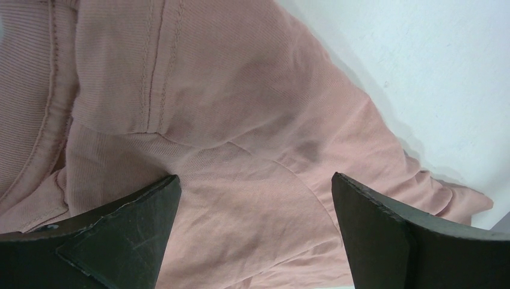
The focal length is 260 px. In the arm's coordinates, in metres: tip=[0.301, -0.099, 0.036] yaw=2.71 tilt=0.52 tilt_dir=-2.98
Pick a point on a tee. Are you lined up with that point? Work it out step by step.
Tee: pixel (240, 120)
Spot straight below the gripper: (247, 165)
Offset right in the picture ≈ -0.004 m
Offset up in the picture ≈ 0.032 m
Picture right, in the arm's axes = (cos(yaw), sin(yaw)) = (cos(2.71), sin(2.71)) = (-0.908, 0.418)
Picture up, in the arm's axes = (-sin(yaw), cos(yaw)) = (-0.418, -0.908)
Move = offset right × picture right + offset up × picture up = -0.004 × (-0.908, 0.418) + 0.032 × (-0.418, -0.908) = (-0.010, -0.031) m
Target = tip + move = (0.301, -0.099) + (-0.010, -0.031) = (0.291, -0.130) m
Distance to move = √((-0.010)² + (-0.031)²) = 0.033 m
Lined up (within 0.02 m)? 0.033 ≥ 0.02, so no
